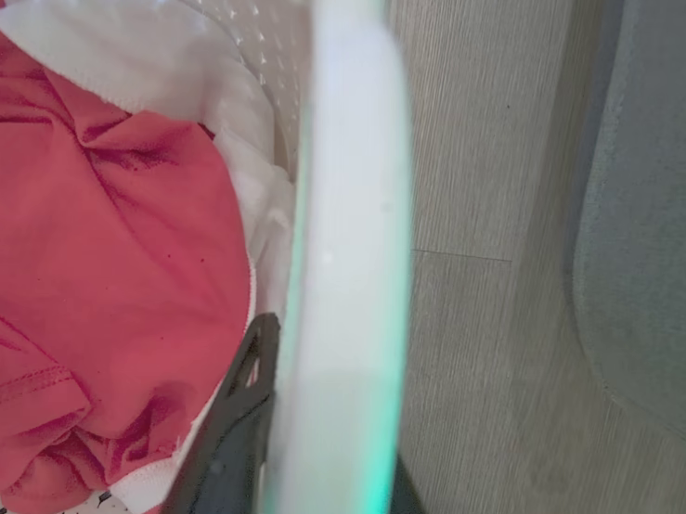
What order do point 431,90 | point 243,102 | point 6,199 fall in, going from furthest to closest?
point 431,90 → point 243,102 → point 6,199

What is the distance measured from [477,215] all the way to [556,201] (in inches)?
2.38

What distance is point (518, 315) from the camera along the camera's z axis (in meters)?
0.39

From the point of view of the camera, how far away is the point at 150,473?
0.15 m

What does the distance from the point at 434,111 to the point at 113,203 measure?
11.51 inches

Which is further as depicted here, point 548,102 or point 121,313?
point 548,102

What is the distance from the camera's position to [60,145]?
0.15 meters

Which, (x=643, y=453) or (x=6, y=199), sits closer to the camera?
(x=6, y=199)

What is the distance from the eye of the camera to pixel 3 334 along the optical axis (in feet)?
0.47

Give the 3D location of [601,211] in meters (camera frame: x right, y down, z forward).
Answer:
(0.124, -0.022, 0.238)

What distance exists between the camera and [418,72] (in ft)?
1.23

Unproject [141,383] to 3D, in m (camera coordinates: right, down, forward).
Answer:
(-0.069, 0.044, 0.151)

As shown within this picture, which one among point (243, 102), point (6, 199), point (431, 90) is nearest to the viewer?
point (6, 199)

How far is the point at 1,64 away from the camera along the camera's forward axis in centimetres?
15.3

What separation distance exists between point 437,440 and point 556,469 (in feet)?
0.33

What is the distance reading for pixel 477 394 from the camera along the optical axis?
393 mm

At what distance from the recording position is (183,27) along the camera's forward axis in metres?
0.16

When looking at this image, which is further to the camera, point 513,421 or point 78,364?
point 513,421

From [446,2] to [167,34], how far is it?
289 millimetres

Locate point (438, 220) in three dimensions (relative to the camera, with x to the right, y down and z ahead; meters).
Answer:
(0.077, -0.030, 0.386)

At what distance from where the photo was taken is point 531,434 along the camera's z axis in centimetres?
39.8

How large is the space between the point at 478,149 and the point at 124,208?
0.30 meters

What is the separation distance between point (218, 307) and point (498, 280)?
11.43 inches
